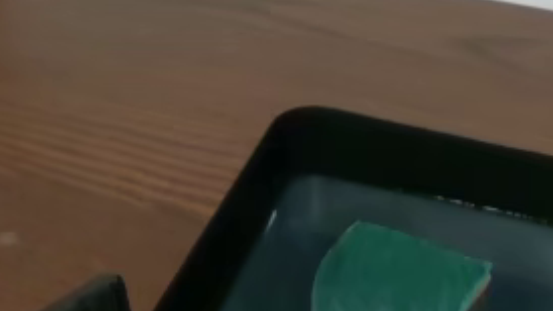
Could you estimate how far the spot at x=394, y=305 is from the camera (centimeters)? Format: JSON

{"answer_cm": 26.6}

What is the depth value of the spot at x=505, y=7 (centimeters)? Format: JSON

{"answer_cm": 56.0}

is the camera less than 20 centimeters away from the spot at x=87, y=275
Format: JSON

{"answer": false}

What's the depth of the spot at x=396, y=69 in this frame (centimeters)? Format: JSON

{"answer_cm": 47.3}

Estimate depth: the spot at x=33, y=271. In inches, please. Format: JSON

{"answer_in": 12.8}

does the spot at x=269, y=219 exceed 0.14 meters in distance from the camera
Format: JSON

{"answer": true}

